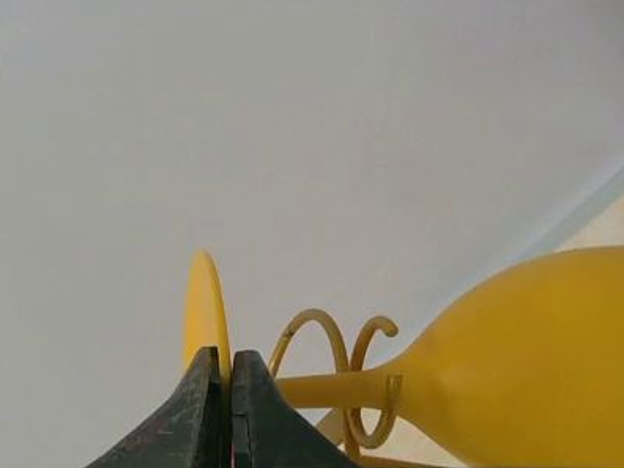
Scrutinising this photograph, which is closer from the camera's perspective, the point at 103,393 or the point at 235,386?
the point at 235,386

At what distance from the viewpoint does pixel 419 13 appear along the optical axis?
1.491 ft

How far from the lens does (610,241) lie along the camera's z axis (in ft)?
1.752

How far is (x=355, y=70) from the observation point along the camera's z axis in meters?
0.474

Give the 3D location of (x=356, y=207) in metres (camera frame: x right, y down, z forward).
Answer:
(0.039, -0.023, 0.557)

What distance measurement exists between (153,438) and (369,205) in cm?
48.2

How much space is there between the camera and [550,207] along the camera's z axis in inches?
23.17

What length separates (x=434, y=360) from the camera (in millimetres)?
164

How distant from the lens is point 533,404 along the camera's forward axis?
0.153 m

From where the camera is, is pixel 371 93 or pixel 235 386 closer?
pixel 235 386

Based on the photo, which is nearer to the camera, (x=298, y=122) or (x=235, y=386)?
(x=235, y=386)

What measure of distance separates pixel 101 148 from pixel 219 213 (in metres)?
0.115

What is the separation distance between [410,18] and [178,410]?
1.350ft

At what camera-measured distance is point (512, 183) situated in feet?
1.856

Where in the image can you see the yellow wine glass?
(604, 371)

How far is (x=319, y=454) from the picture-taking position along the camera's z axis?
8.2 centimetres

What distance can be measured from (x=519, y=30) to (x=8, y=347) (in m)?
0.547

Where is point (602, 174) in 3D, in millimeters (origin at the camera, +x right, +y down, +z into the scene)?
(253, -51, 570)
